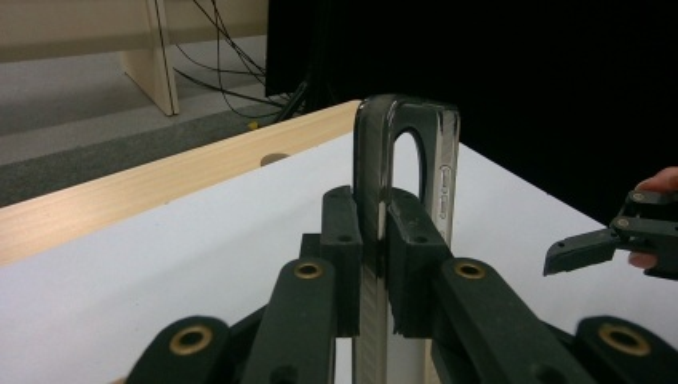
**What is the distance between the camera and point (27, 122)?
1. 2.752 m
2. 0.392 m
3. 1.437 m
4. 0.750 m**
3

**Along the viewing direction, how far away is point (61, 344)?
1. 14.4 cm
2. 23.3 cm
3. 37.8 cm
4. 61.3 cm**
2

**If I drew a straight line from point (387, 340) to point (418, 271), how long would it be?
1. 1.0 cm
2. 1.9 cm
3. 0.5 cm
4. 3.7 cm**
4

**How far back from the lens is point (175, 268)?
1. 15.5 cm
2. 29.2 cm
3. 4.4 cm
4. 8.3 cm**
2

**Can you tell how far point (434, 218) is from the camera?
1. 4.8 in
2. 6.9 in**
1

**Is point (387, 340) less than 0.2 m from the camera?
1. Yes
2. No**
1

